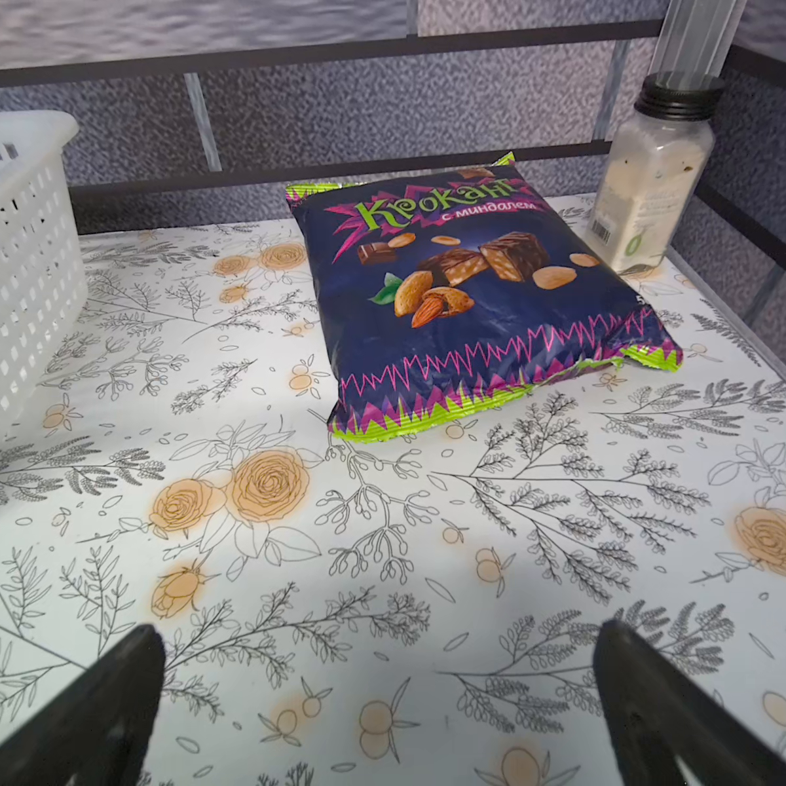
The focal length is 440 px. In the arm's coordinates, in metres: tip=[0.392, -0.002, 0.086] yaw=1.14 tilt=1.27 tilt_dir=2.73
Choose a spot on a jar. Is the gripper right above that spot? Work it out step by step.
Jar: at (650, 183)
Going straight down, the gripper lands at: (388, 730)
Offset right in the image ≈ 0.171 m
Offset up in the image ≈ 0.255 m
Image right, in the arm's axes = (cos(yaw), sin(yaw)) = (cos(1.14), sin(1.14)) = (0.418, 0.909)
Image up, in the arm's axes = (-sin(yaw), cos(yaw)) = (-0.909, 0.418)
Move = offset right × image right + offset up × image up = 0.171 × (0.418, 0.909) + 0.255 × (-0.909, 0.418) = (-0.160, 0.262) m
Goal = tip + move = (0.392, -0.002) + (-0.160, 0.262) = (0.232, 0.260) m
Length of the move = √((-0.160)² + 0.262²) = 0.307 m
Lined up (within 0.02 m)? 0.307 ≥ 0.02, so no
